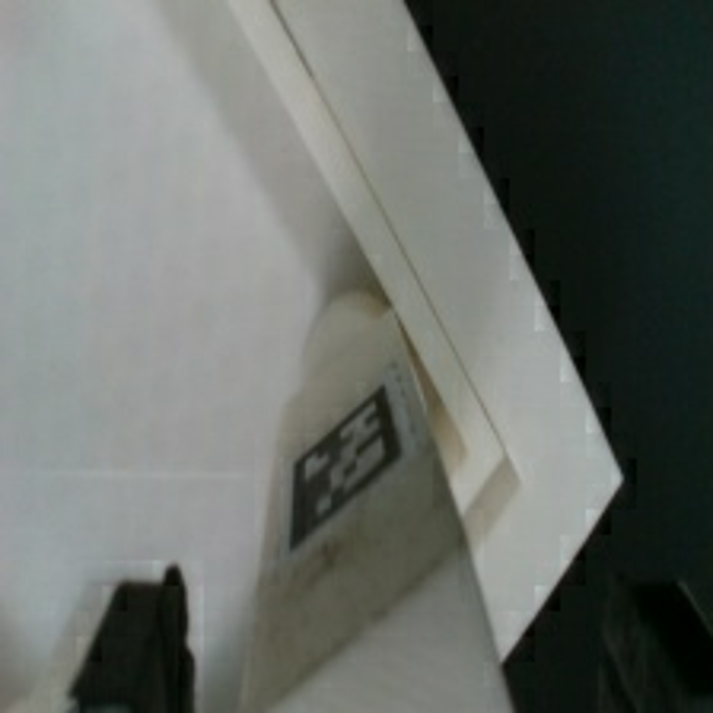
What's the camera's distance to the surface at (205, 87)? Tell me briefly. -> Somewhere near 5.2 inches.
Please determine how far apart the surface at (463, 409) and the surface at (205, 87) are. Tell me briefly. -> Straight line: 3.2 inches.
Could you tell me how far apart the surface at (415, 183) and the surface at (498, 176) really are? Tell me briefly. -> Around 1.5 inches.
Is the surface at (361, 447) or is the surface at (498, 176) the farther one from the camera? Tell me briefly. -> the surface at (498, 176)
